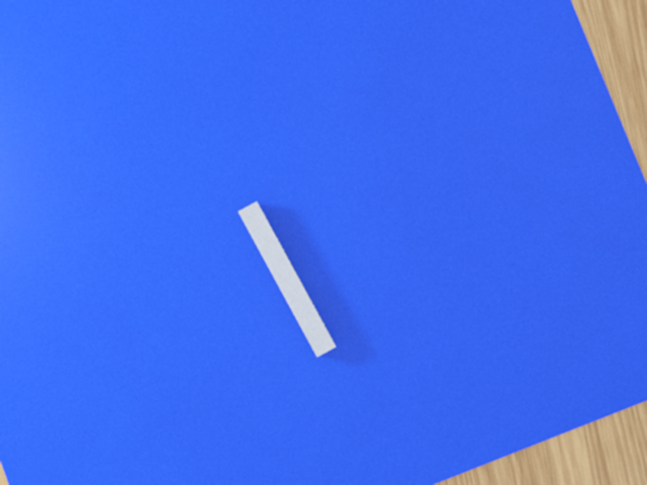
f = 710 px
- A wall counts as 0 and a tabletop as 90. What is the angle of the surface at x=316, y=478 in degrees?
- 90 degrees
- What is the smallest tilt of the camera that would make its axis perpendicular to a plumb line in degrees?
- 87 degrees
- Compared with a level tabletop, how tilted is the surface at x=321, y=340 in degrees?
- 0 degrees
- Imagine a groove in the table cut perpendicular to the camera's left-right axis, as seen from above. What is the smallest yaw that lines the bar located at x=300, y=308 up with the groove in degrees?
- 27 degrees
